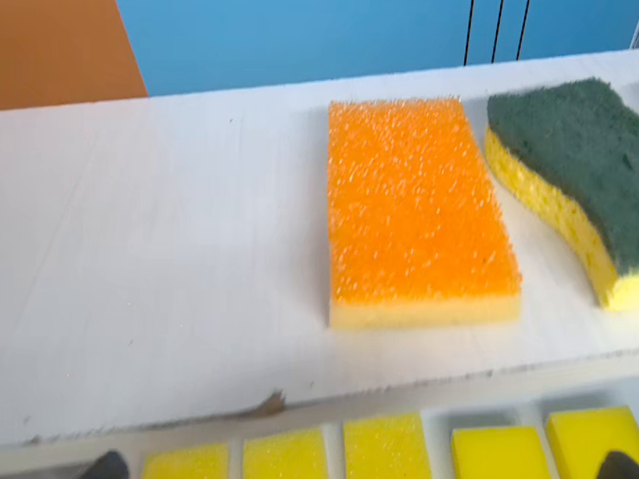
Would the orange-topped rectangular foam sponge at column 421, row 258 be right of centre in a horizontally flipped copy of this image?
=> no
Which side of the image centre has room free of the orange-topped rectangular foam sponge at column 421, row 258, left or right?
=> left
